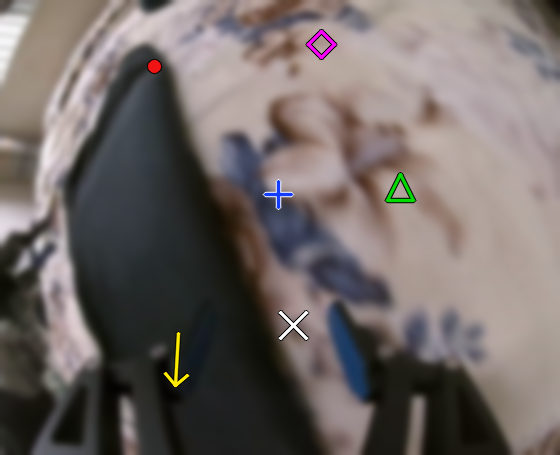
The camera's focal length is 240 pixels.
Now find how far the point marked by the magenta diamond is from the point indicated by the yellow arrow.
23.3 cm.
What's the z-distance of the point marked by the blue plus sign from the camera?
16.9 cm.
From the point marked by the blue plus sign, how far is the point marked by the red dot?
24.9 cm.
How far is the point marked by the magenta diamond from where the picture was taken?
15.0 cm.
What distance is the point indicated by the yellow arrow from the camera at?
5.8 cm.
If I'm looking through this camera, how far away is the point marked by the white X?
16.2 cm.
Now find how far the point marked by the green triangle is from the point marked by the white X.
12.1 cm.
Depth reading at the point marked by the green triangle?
13.6 cm.
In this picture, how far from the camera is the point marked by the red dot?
22.2 cm.
